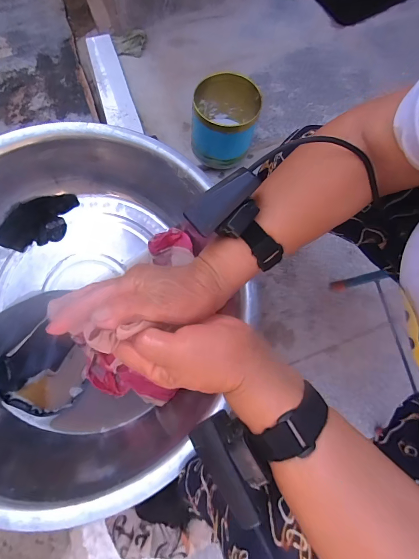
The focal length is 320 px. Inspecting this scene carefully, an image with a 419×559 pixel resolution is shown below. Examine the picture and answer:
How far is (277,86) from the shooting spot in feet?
2.762

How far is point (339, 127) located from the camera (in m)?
0.287

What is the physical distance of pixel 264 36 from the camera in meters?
0.853

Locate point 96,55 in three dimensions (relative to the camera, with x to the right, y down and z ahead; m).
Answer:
(-0.312, -0.626, 0.779)

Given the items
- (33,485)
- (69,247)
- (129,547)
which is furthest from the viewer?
(69,247)

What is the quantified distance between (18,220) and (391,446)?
2.466ft

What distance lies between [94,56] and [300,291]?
828 millimetres

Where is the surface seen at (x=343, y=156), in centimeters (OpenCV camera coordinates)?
(11.5, -10.9, 26.6)

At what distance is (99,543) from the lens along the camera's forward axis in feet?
2.213

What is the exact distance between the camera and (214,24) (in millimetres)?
846

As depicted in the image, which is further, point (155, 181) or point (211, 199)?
point (155, 181)

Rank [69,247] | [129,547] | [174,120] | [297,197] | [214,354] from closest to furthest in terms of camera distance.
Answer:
1. [214,354]
2. [297,197]
3. [129,547]
4. [69,247]
5. [174,120]

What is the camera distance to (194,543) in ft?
2.146

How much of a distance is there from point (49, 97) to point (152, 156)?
1.678 ft

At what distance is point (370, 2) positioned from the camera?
43.68 inches

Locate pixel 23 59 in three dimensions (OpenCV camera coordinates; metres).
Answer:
(-0.588, -0.702, 0.882)

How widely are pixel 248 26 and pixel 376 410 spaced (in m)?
1.050

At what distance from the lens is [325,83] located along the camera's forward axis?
0.860m

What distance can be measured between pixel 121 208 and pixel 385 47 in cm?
89.7

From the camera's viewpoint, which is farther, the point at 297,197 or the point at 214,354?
the point at 297,197

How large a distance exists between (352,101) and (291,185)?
79.1 cm

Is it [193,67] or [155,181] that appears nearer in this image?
[155,181]

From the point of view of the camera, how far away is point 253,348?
10.47 inches
